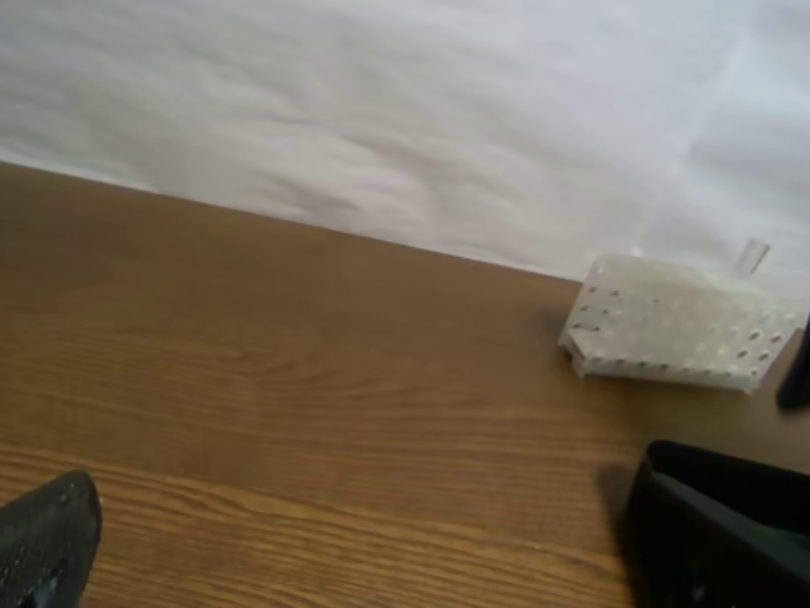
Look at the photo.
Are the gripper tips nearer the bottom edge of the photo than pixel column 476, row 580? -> No.
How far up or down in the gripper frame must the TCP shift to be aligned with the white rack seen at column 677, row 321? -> 5.5 inches down.
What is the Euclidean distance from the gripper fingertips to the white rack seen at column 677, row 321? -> 17.4 inches.
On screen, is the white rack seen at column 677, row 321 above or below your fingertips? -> Above.
